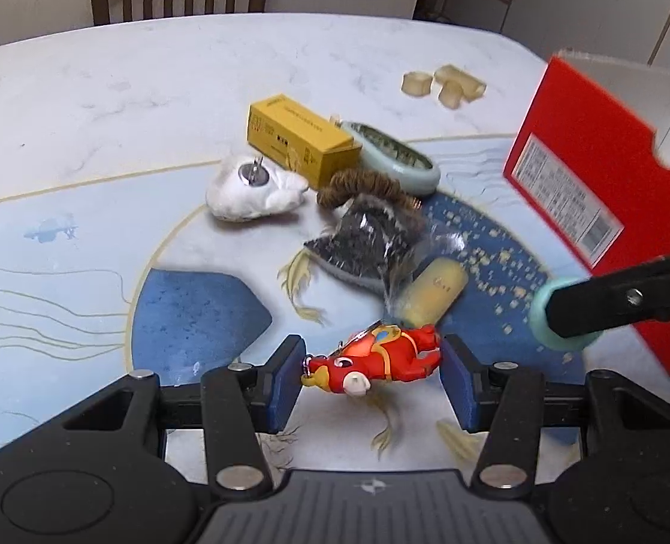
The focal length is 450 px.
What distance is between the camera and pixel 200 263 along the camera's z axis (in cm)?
23.9

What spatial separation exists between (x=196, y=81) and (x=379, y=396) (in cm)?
31.4

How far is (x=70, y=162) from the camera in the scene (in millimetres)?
276

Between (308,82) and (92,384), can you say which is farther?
(308,82)

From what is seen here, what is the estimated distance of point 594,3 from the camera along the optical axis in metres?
1.679

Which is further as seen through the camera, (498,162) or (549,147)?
(498,162)

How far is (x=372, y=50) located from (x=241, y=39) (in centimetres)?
14.8

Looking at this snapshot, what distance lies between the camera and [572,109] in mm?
253

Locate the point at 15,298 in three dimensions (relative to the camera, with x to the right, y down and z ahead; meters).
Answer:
(-0.177, 0.018, 0.202)

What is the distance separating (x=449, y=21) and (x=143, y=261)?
312.8 centimetres

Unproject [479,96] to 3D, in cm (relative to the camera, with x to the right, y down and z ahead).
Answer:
(14.8, -18.1, 42.2)

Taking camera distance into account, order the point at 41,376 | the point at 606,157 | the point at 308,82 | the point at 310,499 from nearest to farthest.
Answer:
the point at 310,499 → the point at 41,376 → the point at 606,157 → the point at 308,82

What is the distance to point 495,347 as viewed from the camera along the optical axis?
0.230 metres

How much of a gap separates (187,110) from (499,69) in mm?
386

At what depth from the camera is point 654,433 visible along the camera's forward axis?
0.061 meters

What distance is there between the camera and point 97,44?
40.0 cm

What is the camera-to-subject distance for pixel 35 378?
0.178 meters

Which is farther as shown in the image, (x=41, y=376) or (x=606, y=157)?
(x=606, y=157)

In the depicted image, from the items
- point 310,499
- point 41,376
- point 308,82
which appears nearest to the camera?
point 310,499

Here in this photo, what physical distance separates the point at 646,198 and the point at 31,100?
491 mm

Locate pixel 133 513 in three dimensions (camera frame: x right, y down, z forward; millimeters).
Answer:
(-29, 35, 53)

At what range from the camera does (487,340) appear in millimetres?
232

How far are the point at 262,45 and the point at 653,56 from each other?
1998 mm
